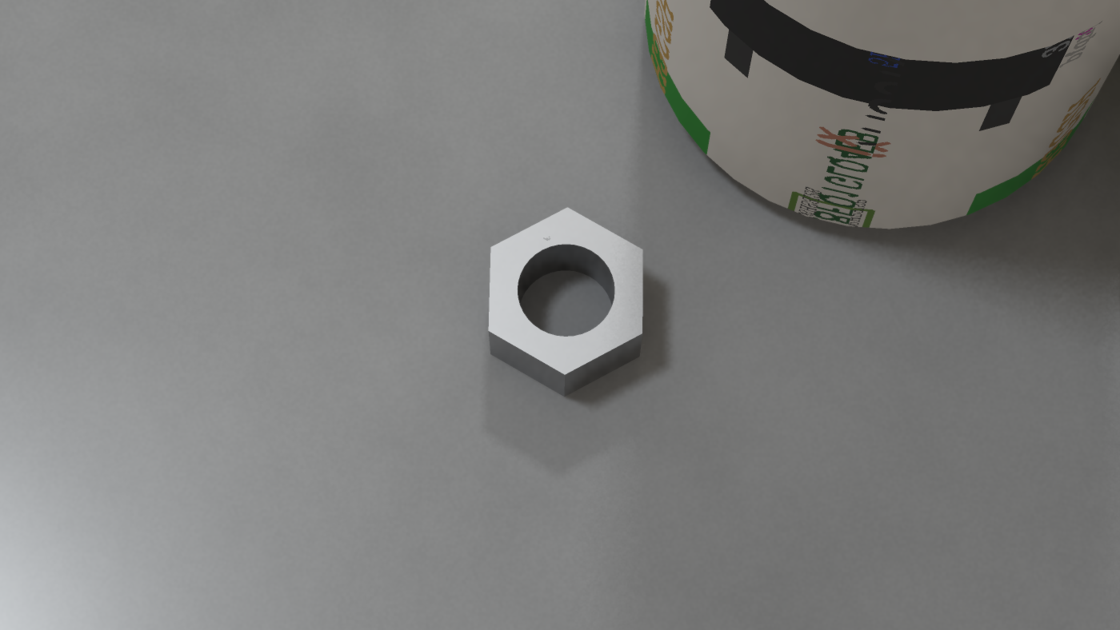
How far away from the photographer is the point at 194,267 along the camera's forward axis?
1.336 ft

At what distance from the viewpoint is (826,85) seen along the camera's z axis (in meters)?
0.353

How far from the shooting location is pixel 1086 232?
0.410m

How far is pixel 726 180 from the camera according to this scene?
41.2cm

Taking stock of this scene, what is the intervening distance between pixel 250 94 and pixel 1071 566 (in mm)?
165

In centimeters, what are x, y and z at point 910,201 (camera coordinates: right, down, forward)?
(5.9, -1.9, 39.1)

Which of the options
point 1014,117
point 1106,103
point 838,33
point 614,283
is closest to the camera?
point 838,33

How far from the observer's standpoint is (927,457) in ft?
1.302

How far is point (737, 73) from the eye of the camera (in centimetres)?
36.9

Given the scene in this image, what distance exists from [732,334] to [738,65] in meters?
0.057

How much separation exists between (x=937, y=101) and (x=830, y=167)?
0.111 ft

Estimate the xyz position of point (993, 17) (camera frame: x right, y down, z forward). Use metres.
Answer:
(0.060, -0.041, 0.323)

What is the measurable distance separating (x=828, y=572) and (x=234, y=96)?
13.4 centimetres

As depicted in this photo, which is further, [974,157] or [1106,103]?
[1106,103]

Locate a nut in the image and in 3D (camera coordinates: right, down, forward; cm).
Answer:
[570, 253], at (0.2, -1.1, 39.8)

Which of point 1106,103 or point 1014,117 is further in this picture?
point 1106,103

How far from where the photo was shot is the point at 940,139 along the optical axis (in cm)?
36.5

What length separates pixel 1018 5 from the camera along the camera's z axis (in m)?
0.320
